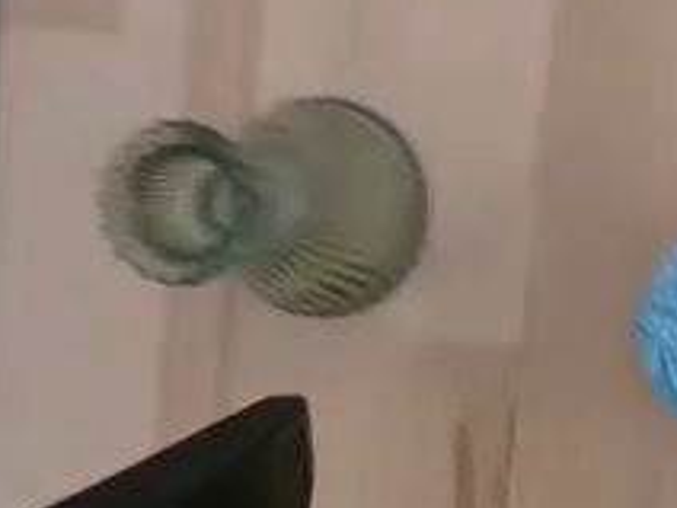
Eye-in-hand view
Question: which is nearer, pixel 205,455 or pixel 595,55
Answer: Comparing pixel 205,455 with pixel 595,55, the nearer to the camera is pixel 205,455.

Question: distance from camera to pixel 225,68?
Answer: Pixel 225,68 appears at a camera distance of 351 mm.

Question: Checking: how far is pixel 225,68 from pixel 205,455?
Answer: Between pixel 225,68 and pixel 205,455, the distance is 270 mm.

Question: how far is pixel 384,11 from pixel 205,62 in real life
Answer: Pixel 384,11 lies at a distance from pixel 205,62 of about 61 mm.

